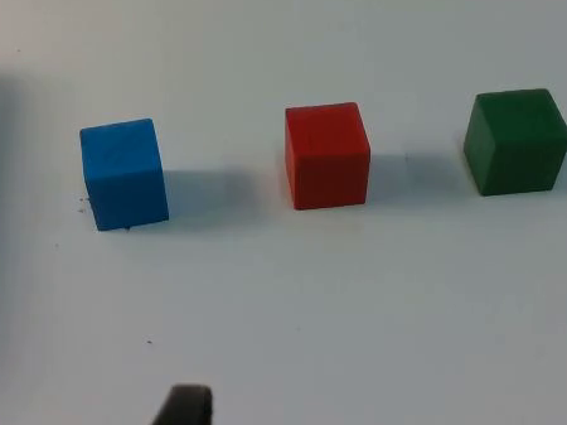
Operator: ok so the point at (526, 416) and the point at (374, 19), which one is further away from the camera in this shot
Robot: point at (374, 19)
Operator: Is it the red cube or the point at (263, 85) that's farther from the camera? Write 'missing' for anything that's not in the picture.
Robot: point at (263, 85)
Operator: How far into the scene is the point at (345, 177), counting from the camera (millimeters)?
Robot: 510
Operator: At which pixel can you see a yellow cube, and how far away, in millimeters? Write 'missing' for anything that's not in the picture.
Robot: missing
